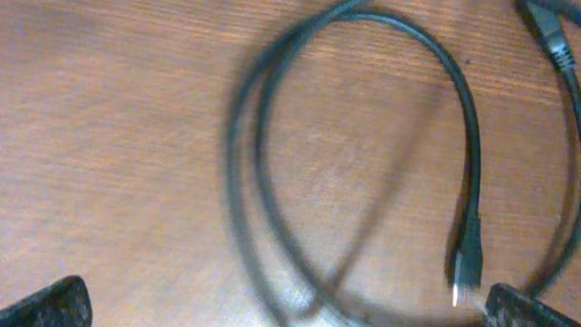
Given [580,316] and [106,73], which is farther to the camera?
[580,316]

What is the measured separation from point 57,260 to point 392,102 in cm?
18.5

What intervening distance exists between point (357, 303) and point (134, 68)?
0.167 meters

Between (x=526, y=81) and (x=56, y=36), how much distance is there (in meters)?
0.248

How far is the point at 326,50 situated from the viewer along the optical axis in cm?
20.8

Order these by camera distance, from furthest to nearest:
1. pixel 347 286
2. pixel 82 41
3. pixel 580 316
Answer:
pixel 580 316 > pixel 347 286 > pixel 82 41

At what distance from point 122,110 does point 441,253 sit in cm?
18.4

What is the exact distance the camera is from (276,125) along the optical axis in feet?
0.678

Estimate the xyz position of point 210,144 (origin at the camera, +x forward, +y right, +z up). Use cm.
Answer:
(20.2, -4.0, 1.0)

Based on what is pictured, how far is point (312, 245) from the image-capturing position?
8.38 inches

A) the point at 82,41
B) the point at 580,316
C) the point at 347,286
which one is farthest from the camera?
the point at 580,316

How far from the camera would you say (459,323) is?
229 mm

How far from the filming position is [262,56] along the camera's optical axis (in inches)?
8.01

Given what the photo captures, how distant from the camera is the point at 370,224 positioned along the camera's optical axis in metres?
0.217

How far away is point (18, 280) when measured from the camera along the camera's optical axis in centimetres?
19.2

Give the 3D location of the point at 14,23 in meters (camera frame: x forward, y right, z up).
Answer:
(0.185, -0.129, 0.065)

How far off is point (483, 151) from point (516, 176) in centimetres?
2.6

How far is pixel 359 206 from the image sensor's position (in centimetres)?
21.6

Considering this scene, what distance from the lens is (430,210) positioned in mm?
222

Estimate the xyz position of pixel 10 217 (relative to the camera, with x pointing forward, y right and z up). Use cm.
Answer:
(19.0, -13.2, -2.5)

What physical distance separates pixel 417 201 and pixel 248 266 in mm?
96

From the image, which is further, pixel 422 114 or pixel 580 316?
pixel 580 316

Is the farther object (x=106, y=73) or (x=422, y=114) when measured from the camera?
(x=422, y=114)
